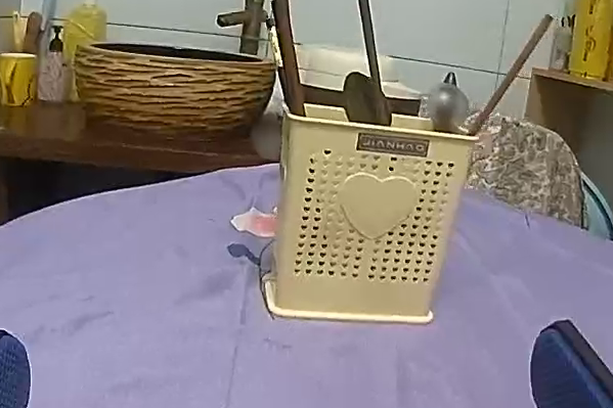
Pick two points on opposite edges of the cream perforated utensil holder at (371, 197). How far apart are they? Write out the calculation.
Physical size ≈ 13.3 cm
Edge pixels: (278, 207), (451, 229)
Size in the image = sqrt((451 - 278)^2 + (229 - 207)^2) = 174 px
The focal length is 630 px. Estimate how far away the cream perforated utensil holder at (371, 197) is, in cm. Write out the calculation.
Distance from the camera = focal length * physical size / size in the image = 630 * 13.3 / 174 = 48.2 cm
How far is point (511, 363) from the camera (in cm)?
42.4
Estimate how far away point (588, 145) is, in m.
1.548
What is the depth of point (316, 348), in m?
0.426
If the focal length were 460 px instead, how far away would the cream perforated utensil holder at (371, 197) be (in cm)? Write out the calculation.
Distance from the camera = focal length * physical size / size in the image = 460 * 13.3 / 174 = 35.2 cm
